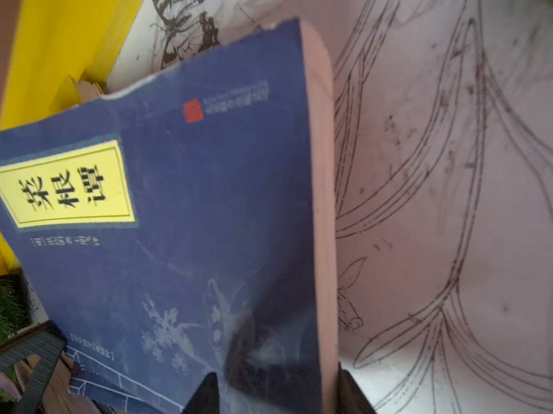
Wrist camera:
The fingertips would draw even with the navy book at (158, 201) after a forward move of 32 millimeters.
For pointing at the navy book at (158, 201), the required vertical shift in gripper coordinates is up.
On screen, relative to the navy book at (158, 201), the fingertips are lower.
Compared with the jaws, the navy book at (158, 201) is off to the left.
